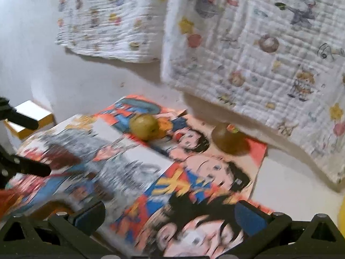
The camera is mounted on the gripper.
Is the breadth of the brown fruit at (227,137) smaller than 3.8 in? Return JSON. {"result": true}
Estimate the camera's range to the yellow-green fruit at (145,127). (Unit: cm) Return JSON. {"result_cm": 36.1}
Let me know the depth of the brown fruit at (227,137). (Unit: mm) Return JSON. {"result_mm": 373}
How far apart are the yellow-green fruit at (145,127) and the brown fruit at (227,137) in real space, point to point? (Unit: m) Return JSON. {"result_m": 0.157}
